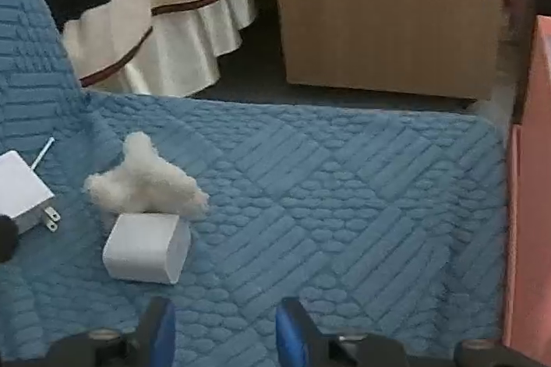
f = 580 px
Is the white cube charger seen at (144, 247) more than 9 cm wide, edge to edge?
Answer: no
